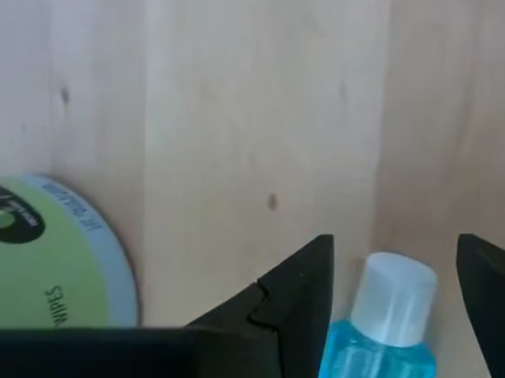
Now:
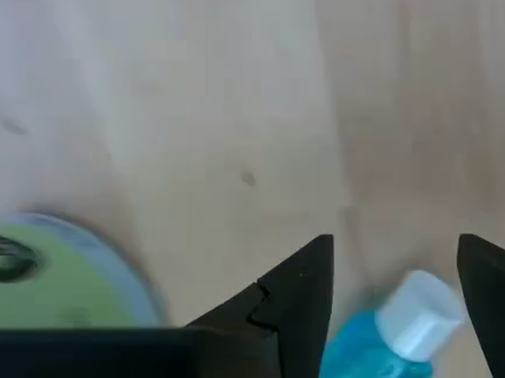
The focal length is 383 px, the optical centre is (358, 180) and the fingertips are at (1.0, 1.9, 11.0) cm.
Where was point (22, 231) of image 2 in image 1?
[31, 192]
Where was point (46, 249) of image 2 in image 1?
[49, 216]
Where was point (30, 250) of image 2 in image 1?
[33, 213]
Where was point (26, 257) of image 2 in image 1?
[26, 219]
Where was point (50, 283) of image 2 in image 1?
[44, 253]
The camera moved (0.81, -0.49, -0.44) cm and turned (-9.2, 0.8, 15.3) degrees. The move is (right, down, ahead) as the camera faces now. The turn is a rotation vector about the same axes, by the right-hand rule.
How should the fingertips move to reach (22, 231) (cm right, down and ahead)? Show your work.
In image 1: (31, 192)
Lens distortion: small, but the shift is too small to rely on once the turn is undone
Estimated depth: about 13.5 cm
Right of the camera: about -12.0 cm
Down from the camera: about 1.8 cm
Offset = (right, down, depth) - fingertips = (-12.0, 1.8, 13.5) - (1.0, 1.9, 11.0) = (-13.0, -0.1, 2.5) cm
If I closed now, would that point be between the fingertips? no
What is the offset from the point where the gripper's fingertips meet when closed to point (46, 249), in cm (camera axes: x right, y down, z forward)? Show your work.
In image 1: (49, 216)
Lens distortion: small
Corrected for the turn = (49, 216) rotated by (9.2, -0.8, -15.3) degrees = (58, 236)
Parallax in y = 236 - 249 = -13 px
Pixels from centre = 236 - 180 = 56 px
Depth = (focal length * move down - pixels from centre * move ahead) / parallax = (383 * (-0.49) - 56 * (-0.44)) / (-13) = (-187.67 - (-24.64)) / (-13) = -163.03 / (-13) = 12.5 cm
Right of the camera = (x - centre x) * depth / focal length = (46 - 358) * 12.5 / 383 = -10.2 cm
Down from the camera = (y - centre y) * depth / focal length = (249 - 180) * 12.5 / 383 = 2.3 cm
Offset = (right, down, depth) - fingertips = (-10.2, 2.3, 12.5) - (1.0, 1.9, 11.0) = (-11.2, 0.4, 1.5) cm
If I closed now, would that point be between the fingertips? no
